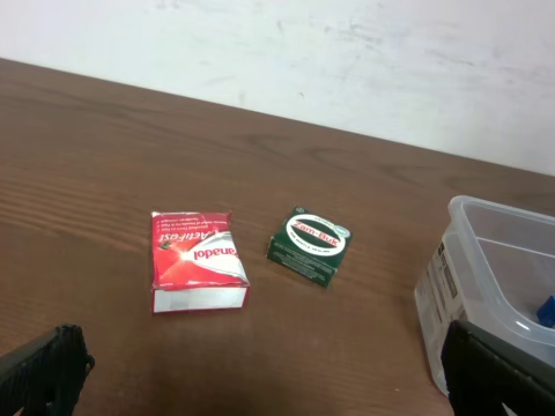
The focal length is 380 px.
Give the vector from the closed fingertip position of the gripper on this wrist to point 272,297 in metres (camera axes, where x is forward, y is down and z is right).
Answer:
(0.215, 0.040, 0.002)

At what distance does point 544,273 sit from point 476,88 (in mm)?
330

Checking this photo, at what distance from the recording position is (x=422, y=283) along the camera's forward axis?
334 millimetres

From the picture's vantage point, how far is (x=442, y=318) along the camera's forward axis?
28.3 centimetres

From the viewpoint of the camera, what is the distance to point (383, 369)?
280 mm

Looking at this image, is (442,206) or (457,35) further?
(457,35)

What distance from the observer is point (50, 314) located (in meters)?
0.25

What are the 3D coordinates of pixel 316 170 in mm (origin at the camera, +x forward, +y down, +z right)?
(493, -49, 49)

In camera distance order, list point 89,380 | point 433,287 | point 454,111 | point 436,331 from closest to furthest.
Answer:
1. point 89,380
2. point 436,331
3. point 433,287
4. point 454,111

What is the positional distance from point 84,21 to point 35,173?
29.1 centimetres

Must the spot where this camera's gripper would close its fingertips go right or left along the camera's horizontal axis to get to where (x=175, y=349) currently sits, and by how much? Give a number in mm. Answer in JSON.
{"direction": "left", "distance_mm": 64}

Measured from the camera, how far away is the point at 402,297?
0.34 meters

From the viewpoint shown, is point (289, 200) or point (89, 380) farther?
point (289, 200)

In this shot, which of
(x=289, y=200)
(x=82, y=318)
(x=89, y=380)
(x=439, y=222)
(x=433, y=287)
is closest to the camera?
(x=89, y=380)

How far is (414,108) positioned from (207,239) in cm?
43.1

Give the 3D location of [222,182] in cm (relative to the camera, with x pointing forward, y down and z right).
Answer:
(42.6, -3.0, -6.3)

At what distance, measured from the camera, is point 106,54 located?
0.56 metres

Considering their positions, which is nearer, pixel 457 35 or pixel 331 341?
pixel 331 341

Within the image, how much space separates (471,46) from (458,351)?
0.56 metres

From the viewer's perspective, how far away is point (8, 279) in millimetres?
267

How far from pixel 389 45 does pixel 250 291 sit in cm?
41.2

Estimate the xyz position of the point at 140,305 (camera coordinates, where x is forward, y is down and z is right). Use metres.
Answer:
(0.275, 0.073, -0.103)

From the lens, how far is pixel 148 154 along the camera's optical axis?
1.440 feet

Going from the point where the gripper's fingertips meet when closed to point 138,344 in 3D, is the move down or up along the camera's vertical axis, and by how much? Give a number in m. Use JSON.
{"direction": "down", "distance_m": 0.060}

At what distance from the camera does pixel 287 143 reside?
21.08 inches

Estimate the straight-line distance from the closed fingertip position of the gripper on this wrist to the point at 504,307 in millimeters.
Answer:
179

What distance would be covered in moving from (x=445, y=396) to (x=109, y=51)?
0.60 metres
